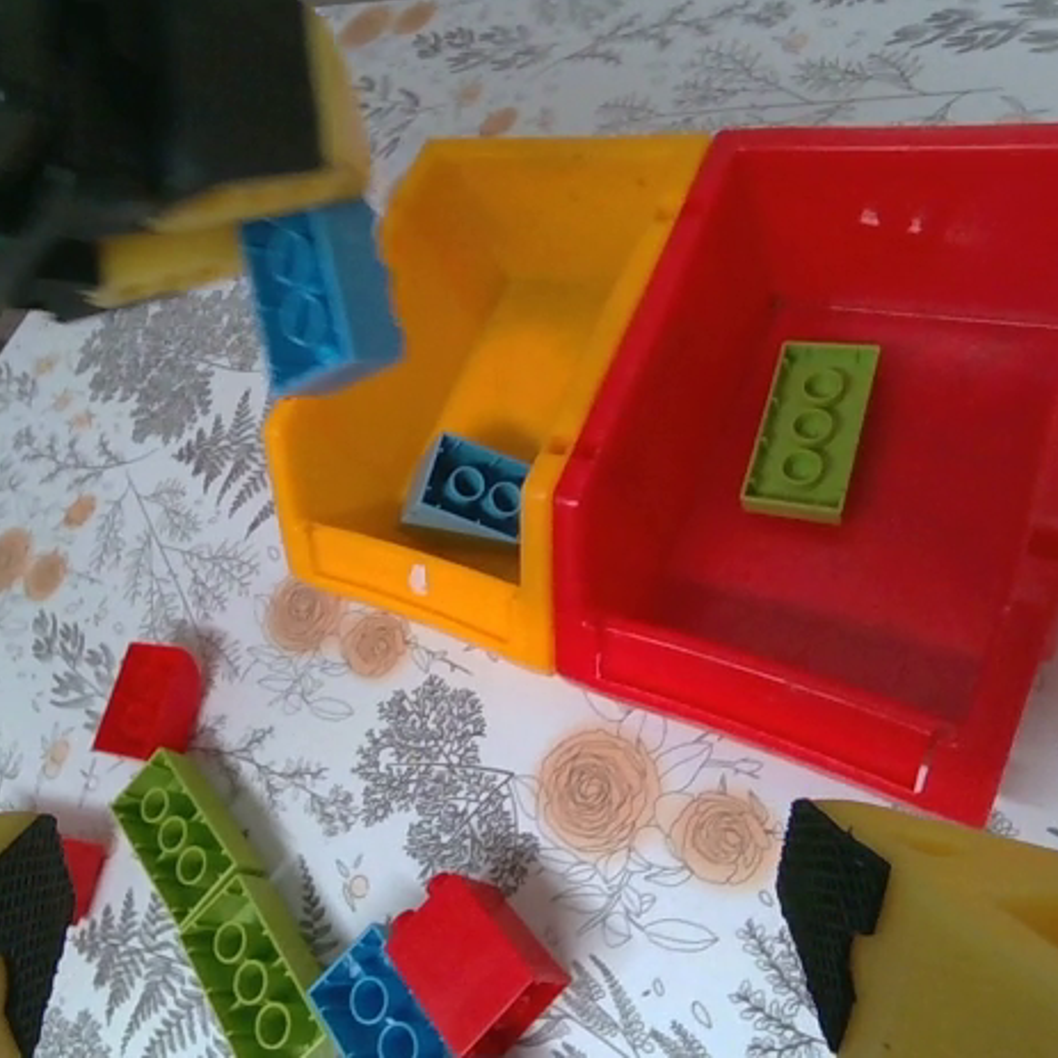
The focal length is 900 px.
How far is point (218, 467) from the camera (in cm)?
44.9
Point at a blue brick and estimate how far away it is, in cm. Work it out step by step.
Location: (327, 325)
Opposite edges: (258, 313), (388, 286)
Size in the image = √((388 - 258)² + (313 - 286)²) = 133 px
Real size ≈ 3.4 cm
Distance = focal length · real size / size in the image = 900 · 3.4 / 133 = 23.0 cm
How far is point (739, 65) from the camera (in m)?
0.41
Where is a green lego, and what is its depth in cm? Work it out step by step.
Location: (800, 469)
Opposite edges: (763, 417), (857, 438)
Size in the image = √((857 - 763)² + (438 - 417)²) = 96 px
Real size ≈ 3.1 cm
Distance = focal length · real size / size in the image = 900 · 3.1 / 96 = 29.1 cm
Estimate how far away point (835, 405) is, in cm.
29.9
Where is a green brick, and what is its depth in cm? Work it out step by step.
Location: (186, 839)
Opposite edges: (140, 856), (224, 805)
Size in the image = √((224 - 140)² + (856 - 805)²) = 98 px
Real size ≈ 3.8 cm
Distance = focal length · real size / size in the image = 900 · 3.8 / 98 = 34.9 cm
